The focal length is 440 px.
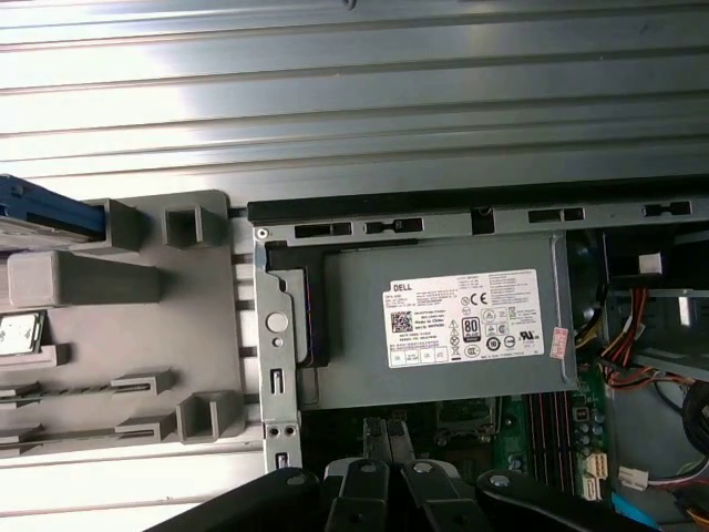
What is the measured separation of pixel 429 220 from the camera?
20.8cm

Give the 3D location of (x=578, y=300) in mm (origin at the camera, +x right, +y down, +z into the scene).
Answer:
(188, 24, 366)

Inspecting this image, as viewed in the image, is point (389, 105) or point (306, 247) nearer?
point (306, 247)

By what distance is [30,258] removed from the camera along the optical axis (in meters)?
0.227

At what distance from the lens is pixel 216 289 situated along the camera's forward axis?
1.203 ft

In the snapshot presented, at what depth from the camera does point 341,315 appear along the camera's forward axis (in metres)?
0.214

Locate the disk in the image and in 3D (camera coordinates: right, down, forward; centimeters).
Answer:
(31, 208), at (-19.1, -3.7, 25.6)

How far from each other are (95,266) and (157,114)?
0.172 meters

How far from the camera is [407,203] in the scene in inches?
8.14

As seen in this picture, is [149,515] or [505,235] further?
[149,515]

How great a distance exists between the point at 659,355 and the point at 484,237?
209 millimetres

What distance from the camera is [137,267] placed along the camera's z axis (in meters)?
0.334

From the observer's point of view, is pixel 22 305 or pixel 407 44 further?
pixel 407 44

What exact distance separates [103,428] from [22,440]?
56 mm

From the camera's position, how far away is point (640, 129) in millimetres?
380

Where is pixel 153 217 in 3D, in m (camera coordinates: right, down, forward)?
(-0.169, -0.046, 0.368)

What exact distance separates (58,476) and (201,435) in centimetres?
14.8

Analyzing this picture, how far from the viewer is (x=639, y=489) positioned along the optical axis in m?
0.348
